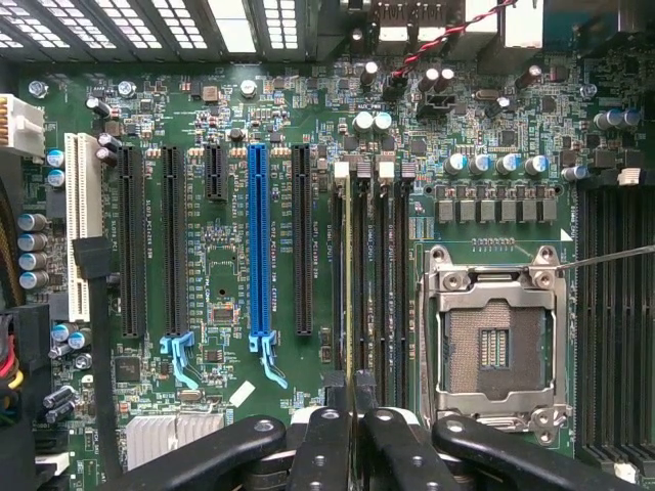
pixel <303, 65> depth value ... 8 inches
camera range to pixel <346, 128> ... 8 inches
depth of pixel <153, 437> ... 7 inches
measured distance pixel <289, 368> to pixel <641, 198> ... 8 inches
